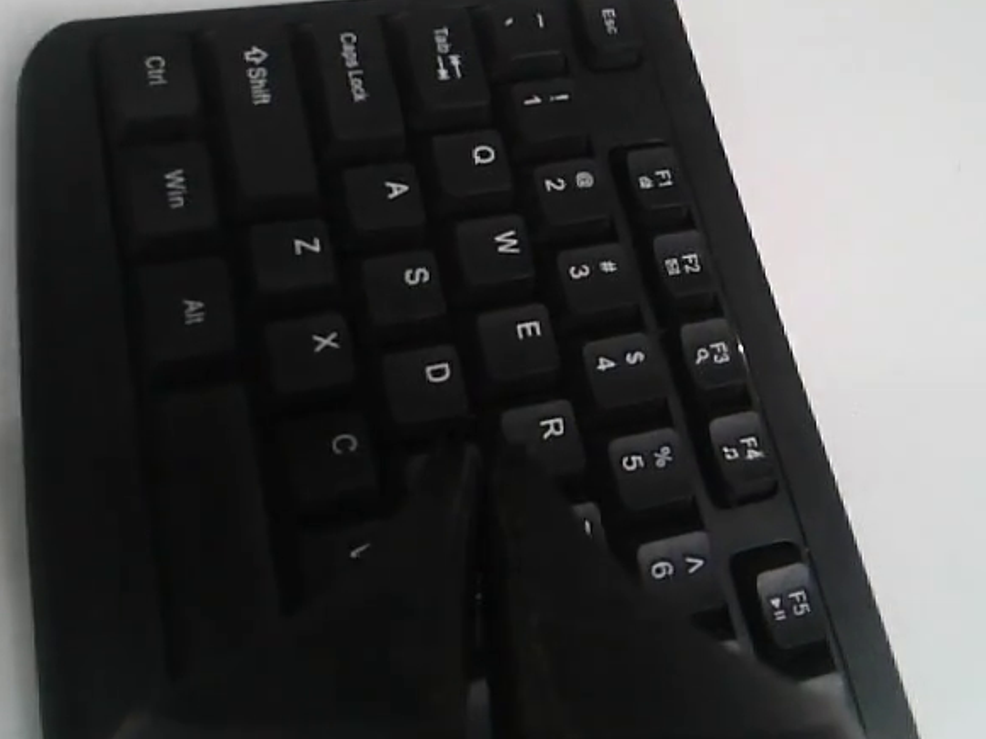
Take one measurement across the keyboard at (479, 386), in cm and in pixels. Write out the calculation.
Actual size ≈ 14.5 cm
Endpoints: (24, 421), (791, 363)
Apparent size = √((791 - 24)² + (421 - 363)²) = 769 px
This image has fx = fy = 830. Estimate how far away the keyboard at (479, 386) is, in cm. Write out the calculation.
Depth = focal length × actual size / apparent size = 830 × 14.5 / 769 = 15.7 cm
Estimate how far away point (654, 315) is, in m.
0.167
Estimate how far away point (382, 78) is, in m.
0.170
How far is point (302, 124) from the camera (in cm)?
16.4
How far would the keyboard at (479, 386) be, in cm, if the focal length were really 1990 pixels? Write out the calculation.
Depth = focal length × actual size / apparent size = 1990 × 14.5 / 769 = 37.5 cm
